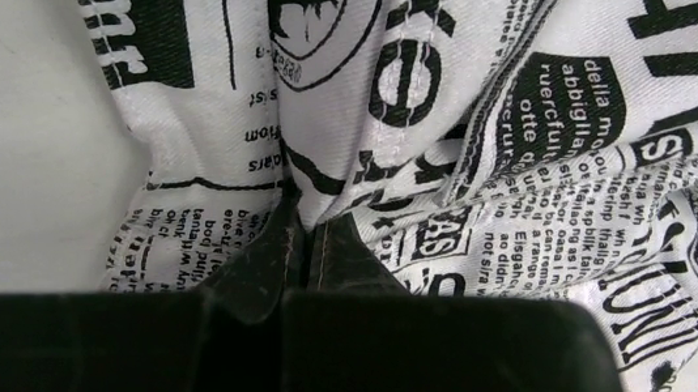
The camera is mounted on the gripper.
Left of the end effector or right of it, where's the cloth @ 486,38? Right
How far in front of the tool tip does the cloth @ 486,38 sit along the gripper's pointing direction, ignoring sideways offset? 6 mm
